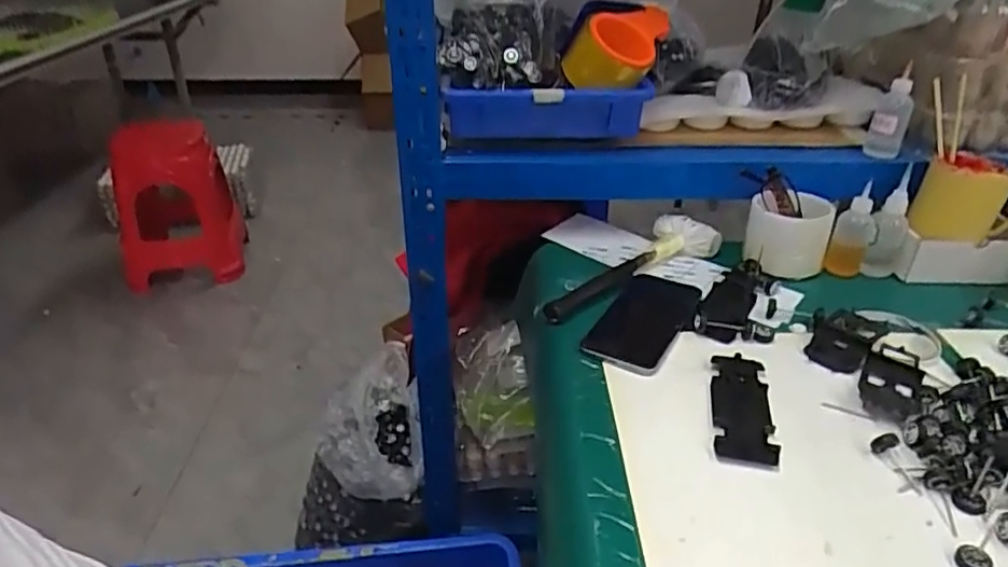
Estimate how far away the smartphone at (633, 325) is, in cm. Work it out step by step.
Edge pixels: (673, 282), (613, 363)
Actual size parallel to the image plane ≈ 10.3 cm
Apparent size = √((673 − 613)² + (363 − 282)²) = 101 px
Focal length ≈ 650 px
Distance = focal length × actual size / apparent size = 650 × 10.3 / 101 = 66.3 cm
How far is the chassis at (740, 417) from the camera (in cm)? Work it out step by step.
Edge pixels: (738, 352), (747, 464)
Actual size parallel to the image plane ≈ 9.5 cm
Apparent size = √((747 − 738)² + (464 − 352)²) = 112 px
Distance = focal length × actual size / apparent size = 650 × 9.5 / 112 = 55.1 cm
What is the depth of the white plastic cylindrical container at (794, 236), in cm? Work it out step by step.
Edge pixels: (745, 232), (831, 232)
Actual size parallel to the image plane ≈ 9.9 cm
Apparent size = 831 − 745 = 86 px
Distance = focal length × actual size / apparent size = 650 × 9.9 / 86 = 74.8 cm
